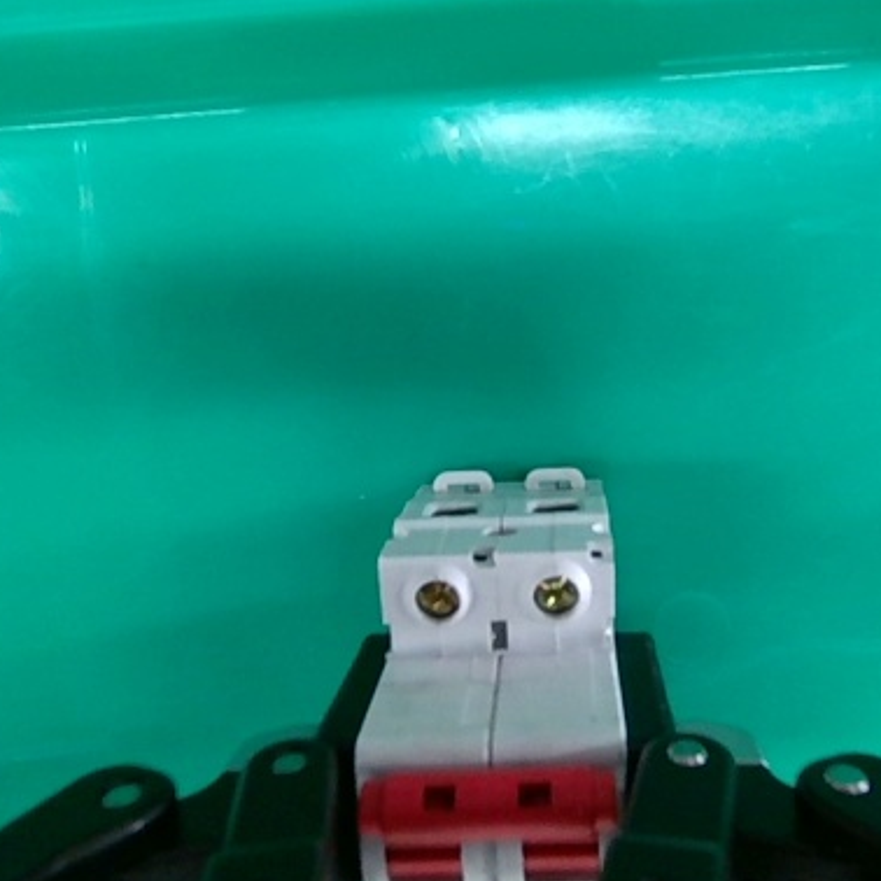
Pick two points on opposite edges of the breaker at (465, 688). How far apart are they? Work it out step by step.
Real size ≈ 3.5 cm
Opposite edges: (376, 688), (618, 688)
Apparent size = 618 - 376 = 242 px
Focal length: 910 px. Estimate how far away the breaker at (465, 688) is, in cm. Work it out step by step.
Depth = focal length × real size / apparent size = 910 × 3.5 / 242 = 13.2 cm
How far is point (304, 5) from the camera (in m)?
0.136
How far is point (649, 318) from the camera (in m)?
0.171
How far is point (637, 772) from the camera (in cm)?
12.0
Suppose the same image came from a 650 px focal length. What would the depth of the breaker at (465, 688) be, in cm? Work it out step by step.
Depth = focal length × real size / apparent size = 650 × 3.5 / 242 = 9.4 cm
